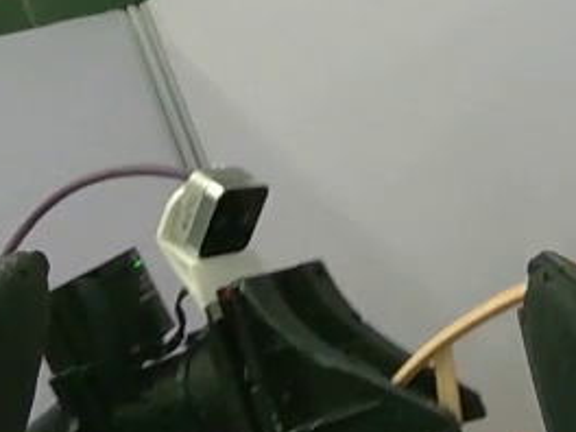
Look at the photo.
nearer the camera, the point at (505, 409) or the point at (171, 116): the point at (505, 409)
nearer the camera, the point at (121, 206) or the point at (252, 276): the point at (252, 276)
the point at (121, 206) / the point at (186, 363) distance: 80.4 cm
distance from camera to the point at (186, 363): 45.1 cm
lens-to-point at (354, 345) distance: 42.4 cm
